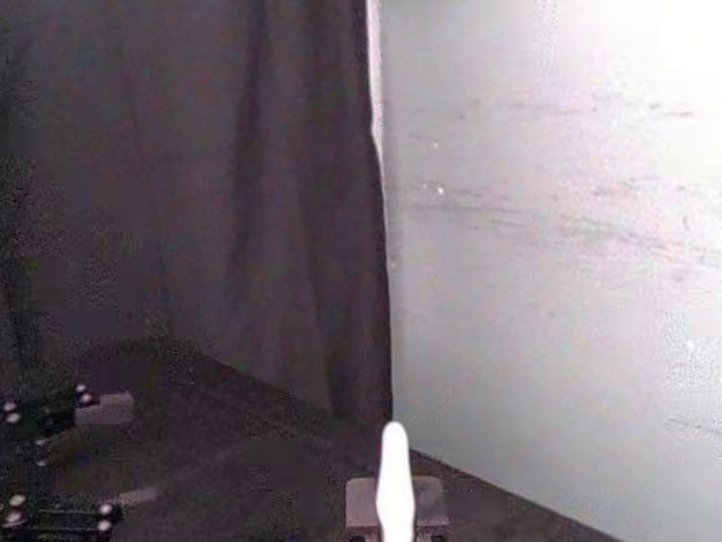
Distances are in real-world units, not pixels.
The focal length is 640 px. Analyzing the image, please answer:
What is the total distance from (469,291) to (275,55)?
400 mm

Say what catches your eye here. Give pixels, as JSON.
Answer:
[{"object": "spoon handle", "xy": [395, 494]}]

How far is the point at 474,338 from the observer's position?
0.86m

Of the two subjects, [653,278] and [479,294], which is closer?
[653,278]

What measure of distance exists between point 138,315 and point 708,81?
715 millimetres

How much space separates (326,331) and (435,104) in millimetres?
354

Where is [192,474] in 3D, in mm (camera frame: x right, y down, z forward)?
(-142, 171, 537)

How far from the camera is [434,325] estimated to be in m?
0.90

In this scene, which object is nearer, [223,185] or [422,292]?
[223,185]

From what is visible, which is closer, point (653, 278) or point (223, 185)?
point (653, 278)

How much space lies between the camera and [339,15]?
2.710 feet

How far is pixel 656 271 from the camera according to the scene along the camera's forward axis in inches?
26.76

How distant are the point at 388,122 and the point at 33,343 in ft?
1.78

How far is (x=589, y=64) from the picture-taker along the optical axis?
26.71 inches

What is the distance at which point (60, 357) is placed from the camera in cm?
80.5

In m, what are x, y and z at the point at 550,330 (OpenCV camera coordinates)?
(0.230, 0.072, 0.779)

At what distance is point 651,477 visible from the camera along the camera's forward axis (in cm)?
73.2

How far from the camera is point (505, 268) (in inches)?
31.74
